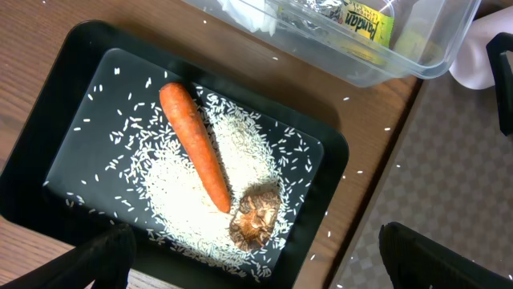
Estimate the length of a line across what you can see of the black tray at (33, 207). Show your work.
Physical size ≈ 27.7 cm
Opposite edges: (33, 110), (312, 239)
Apparent size = √((312 − 33)² + (239 − 110)²) = 307 px
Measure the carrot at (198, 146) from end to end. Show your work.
Physical size ≈ 13.3 cm
Opposite edges: (167, 84), (230, 209)
Apparent size = √((230 − 167)² + (209 − 84)²) = 140 px
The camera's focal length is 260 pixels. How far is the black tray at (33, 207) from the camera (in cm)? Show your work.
Depth = focal length × physical size ÷ apparent size = 260 × 27.7 ÷ 307 = 23.5 cm
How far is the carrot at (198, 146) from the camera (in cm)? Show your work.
Depth = focal length × physical size ÷ apparent size = 260 × 13.3 ÷ 140 = 24.7 cm
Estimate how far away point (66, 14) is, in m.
0.26
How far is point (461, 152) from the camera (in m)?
0.29
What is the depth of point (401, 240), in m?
0.08
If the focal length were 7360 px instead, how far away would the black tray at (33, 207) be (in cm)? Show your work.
Depth = focal length × physical size ÷ apparent size = 7360 × 27.7 ÷ 307 = 664.1 cm
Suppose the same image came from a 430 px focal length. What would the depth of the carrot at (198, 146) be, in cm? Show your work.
Depth = focal length × physical size ÷ apparent size = 430 × 13.3 ÷ 140 = 40.9 cm
